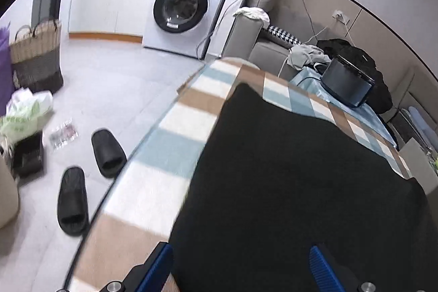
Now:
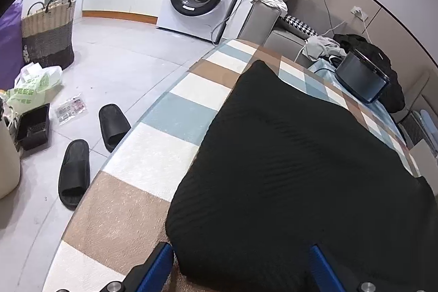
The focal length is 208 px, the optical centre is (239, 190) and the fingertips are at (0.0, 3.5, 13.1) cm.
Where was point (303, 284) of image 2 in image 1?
out of view
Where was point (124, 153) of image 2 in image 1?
[121, 192]
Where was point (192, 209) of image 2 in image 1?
[190, 240]
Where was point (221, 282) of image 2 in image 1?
out of view
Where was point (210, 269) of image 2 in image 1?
out of view
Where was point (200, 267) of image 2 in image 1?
out of view
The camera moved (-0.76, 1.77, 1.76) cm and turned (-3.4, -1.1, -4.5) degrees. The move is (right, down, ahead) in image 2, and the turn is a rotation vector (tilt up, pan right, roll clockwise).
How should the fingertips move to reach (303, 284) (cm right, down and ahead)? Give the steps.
Same point in image 1: out of view, so can't triangulate
Depth by eye ~ 15.1 cm
Right of the camera ~ 5.2 cm
Down from the camera ~ 7.6 cm
From the fingertips = (right, down, depth) - fingertips = (5.2, 7.6, 15.1) - (0.0, 3.5, 13.1) = (5.2, 4.1, 2.0) cm
Between the fingers? no
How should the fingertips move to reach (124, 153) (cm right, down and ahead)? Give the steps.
Same point in image 1: (121, 192)
Lens distortion: too large to triangulate
Depth by eye ~ 18.1 cm
Right of the camera ~ -11.5 cm
Down from the camera ~ -3.7 cm
From the fingertips = (right, down, depth) - fingertips = (-11.5, -3.7, 18.1) - (0.0, 3.5, 13.1) = (-11.5, -7.2, 5.0) cm
Between the fingers? no
